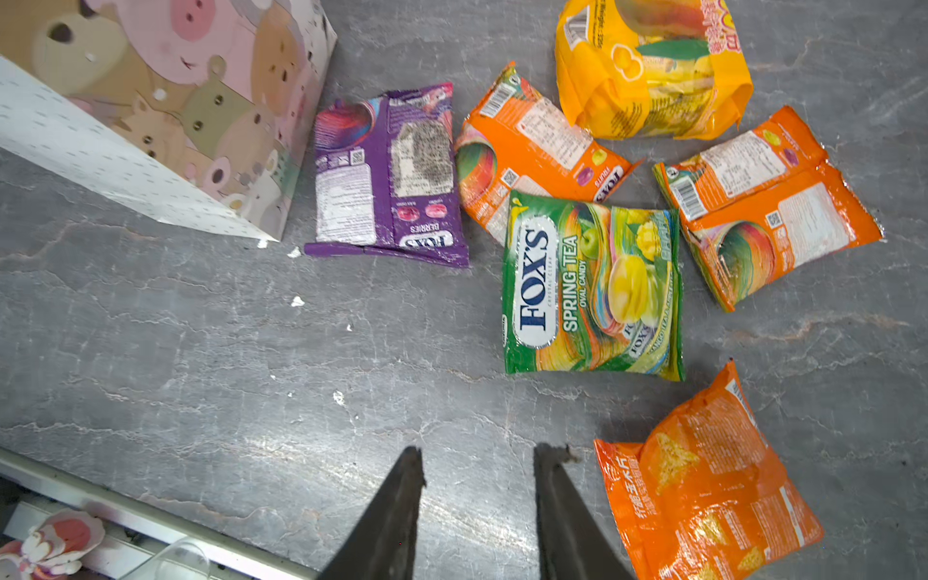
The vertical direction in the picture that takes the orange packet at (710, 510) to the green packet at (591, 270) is up.
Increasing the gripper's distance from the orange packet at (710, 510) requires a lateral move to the left.
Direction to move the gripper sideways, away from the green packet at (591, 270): left.
